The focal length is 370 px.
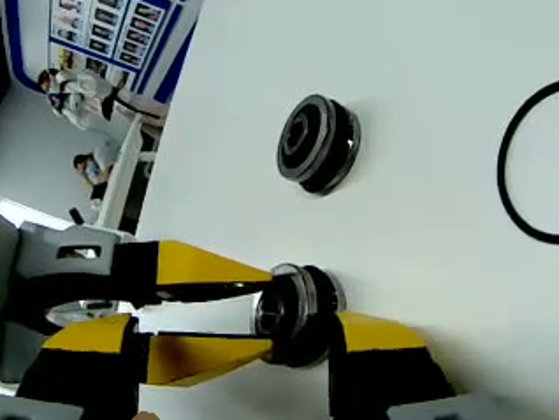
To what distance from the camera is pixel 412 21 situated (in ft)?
0.460

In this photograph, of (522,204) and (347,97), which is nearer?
(522,204)

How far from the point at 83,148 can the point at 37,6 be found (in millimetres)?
1764

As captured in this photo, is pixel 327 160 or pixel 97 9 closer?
pixel 327 160

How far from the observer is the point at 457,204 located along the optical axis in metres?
0.106

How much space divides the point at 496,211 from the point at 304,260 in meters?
0.095

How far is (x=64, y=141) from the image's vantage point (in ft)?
12.192

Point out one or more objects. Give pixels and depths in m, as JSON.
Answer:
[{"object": "wheel", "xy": [297, 311], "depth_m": 0.133}]

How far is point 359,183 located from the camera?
0.152m

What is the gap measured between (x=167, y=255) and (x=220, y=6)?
0.589 meters

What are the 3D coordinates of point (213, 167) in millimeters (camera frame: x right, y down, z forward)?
(-60, -38, 336)

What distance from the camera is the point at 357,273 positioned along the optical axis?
138 millimetres

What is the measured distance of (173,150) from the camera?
0.553m

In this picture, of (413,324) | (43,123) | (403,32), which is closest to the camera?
(413,324)

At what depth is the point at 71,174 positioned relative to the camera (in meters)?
3.698

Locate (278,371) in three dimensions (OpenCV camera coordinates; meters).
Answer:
(0.001, 0.075, 0.161)

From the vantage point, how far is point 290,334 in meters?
0.132

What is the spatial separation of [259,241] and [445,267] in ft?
0.419
